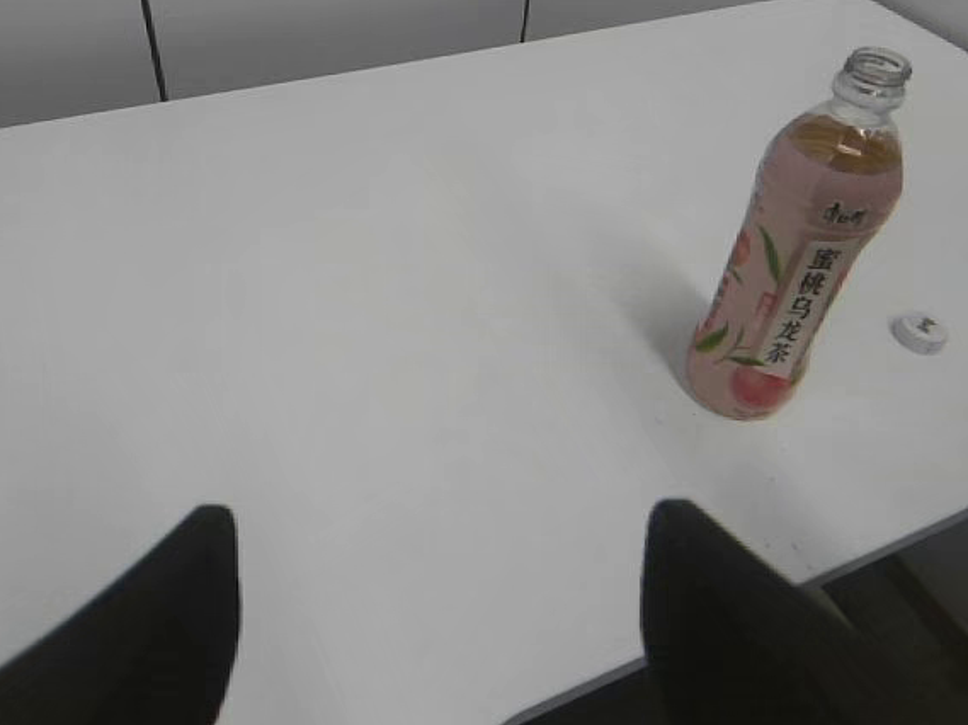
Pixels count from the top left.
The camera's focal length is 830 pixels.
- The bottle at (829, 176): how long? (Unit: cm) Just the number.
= 19.7
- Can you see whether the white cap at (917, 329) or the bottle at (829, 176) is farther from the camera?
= white cap
